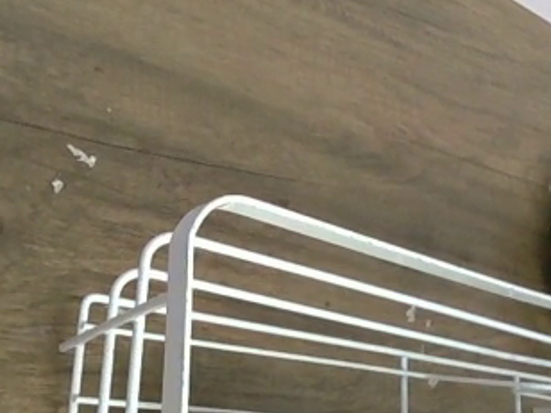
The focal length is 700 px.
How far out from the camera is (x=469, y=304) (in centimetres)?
48.7

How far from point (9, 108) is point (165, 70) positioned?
9.0 cm

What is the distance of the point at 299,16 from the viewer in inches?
17.25

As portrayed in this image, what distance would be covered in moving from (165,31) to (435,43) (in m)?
0.246

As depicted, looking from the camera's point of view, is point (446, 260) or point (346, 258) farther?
point (446, 260)

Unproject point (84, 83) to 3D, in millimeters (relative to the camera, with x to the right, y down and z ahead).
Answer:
(-89, -57, 321)

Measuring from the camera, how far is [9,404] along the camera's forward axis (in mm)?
261

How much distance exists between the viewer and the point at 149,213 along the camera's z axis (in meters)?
0.328

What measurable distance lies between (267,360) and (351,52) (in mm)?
215

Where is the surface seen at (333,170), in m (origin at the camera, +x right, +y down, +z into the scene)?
(0.033, -0.021, 0.425)

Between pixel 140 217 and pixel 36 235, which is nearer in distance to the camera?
pixel 36 235

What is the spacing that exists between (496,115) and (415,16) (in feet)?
0.351

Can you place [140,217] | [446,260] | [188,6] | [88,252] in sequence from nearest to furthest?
[88,252] < [140,217] < [188,6] < [446,260]

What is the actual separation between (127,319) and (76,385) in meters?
0.069

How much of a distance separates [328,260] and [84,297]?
0.545 ft

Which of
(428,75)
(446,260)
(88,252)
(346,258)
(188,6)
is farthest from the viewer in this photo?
(428,75)

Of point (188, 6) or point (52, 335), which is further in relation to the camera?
point (188, 6)

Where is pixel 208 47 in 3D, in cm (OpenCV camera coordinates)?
(-3.7, -8.5, 38.0)

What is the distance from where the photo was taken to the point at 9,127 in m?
0.290

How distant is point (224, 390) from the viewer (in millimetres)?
332

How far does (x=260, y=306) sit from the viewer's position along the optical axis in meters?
0.361

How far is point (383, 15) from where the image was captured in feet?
1.637

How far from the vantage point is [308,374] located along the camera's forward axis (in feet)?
1.219
